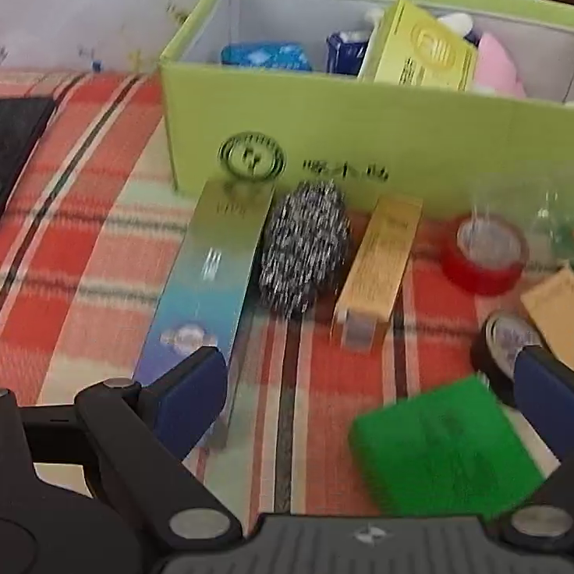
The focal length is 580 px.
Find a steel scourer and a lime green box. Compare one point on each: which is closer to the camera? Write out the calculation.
Steel scourer: pixel (302, 254), depth ≈ 26.2 cm
Lime green box: pixel (416, 147), depth ≈ 29.6 cm
Compare the depths: 26.2 < 29.6
Closer to the camera: steel scourer
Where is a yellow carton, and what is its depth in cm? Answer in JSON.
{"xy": [420, 57], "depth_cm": 34.4}
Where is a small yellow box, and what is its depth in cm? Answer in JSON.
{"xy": [377, 270], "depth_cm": 26.3}
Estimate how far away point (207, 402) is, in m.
0.12
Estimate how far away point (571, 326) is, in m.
0.26
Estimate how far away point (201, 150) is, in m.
0.30
